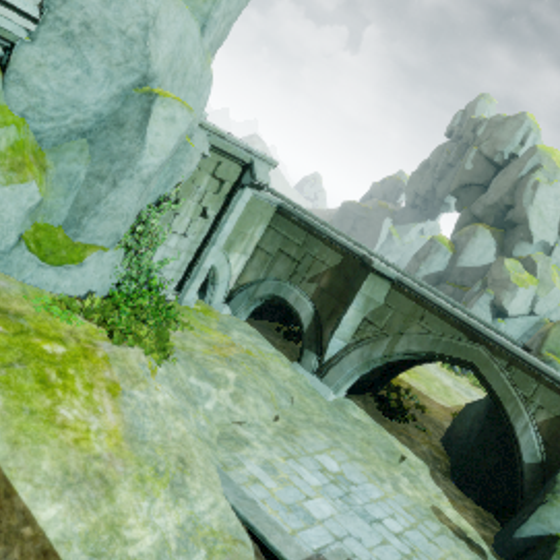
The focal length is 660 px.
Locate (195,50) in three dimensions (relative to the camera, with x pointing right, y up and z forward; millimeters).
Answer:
(-2161, 6072, 17377)

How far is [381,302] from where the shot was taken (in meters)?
23.2

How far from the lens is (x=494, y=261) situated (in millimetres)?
51007

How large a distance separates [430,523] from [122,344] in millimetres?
9511

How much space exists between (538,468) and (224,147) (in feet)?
45.7

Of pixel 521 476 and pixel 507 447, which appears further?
pixel 507 447

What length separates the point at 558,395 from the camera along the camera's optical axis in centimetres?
1970

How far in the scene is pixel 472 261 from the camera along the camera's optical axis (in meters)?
53.8

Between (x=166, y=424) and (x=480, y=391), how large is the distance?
1183 inches

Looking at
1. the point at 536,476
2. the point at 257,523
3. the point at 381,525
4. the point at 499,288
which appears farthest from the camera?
the point at 499,288

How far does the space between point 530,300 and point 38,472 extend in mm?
44593

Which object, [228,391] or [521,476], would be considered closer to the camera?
[228,391]

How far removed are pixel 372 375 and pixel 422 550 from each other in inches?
395

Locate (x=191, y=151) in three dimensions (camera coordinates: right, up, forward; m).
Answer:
(-2.31, 3.48, 17.89)

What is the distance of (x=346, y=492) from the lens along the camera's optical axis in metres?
17.0

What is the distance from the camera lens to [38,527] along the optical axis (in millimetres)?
10580

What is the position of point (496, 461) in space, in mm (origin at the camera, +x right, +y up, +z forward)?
(7105, -5855, 21211)

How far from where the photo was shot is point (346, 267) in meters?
24.1

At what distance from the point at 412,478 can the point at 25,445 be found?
12.7m

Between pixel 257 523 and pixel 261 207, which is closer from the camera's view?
pixel 257 523

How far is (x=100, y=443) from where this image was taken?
12.7 metres

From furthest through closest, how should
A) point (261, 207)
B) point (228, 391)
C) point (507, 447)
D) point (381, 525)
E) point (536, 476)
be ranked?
point (261, 207) > point (507, 447) > point (536, 476) > point (228, 391) > point (381, 525)

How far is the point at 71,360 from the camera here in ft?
44.6
